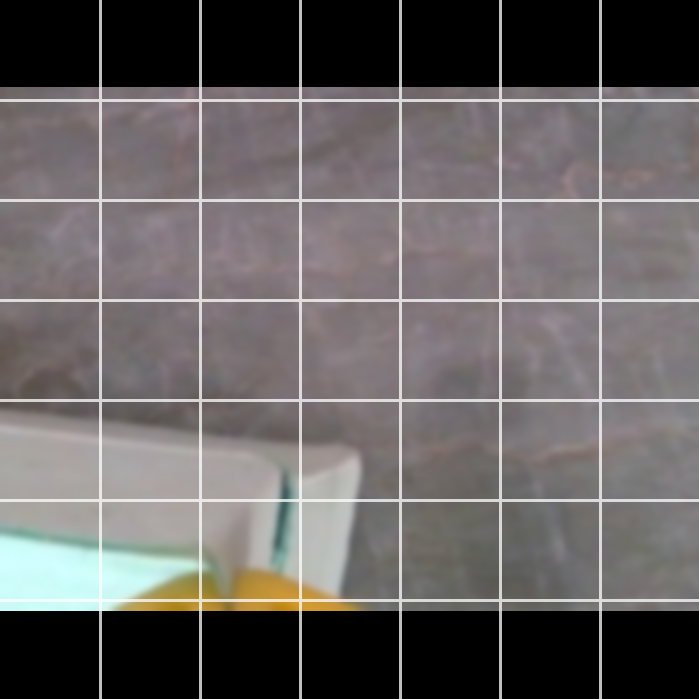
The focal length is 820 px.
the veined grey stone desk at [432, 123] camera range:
0.22 m
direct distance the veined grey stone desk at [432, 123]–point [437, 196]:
0.02 m
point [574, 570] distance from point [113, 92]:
0.18 m
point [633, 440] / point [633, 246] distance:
0.05 m
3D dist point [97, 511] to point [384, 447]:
0.12 m
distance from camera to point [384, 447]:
0.22 m
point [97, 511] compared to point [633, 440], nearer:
point [97, 511]
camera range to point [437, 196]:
0.22 m
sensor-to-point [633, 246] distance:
0.21 m
